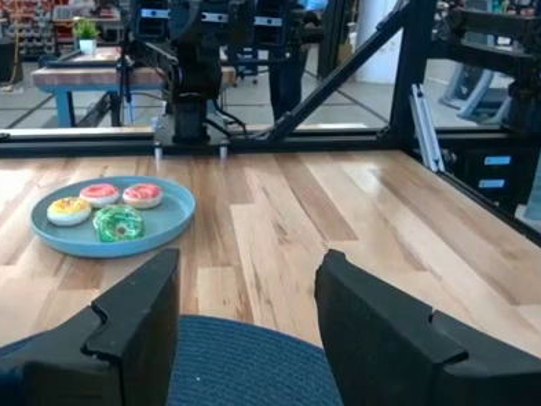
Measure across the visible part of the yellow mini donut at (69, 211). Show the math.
Actual size ≈ 5.1 cm
Edge pixels: (47, 215), (92, 208)
Apparent size = √((92 − 47)² + (215 − 208)²) = 46 px
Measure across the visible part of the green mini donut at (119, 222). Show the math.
Actual size ≈ 5.2 cm
Edge pixels: (94, 225), (142, 220)
Apparent size = √((142 − 94)² + (225 − 220)²) = 48 px
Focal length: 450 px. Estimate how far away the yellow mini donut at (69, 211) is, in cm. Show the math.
Depth = focal length × actual size ÷ apparent size = 450 × 5.1 ÷ 46 = 49.9 cm
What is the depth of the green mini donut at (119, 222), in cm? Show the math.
Depth = focal length × actual size ÷ apparent size = 450 × 5.2 ÷ 48 = 48.8 cm
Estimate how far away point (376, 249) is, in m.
0.469
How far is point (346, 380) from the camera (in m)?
0.087
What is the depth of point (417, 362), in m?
0.063
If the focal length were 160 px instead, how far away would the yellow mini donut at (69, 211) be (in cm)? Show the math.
Depth = focal length × actual size ÷ apparent size = 160 × 5.1 ÷ 46 = 17.7 cm
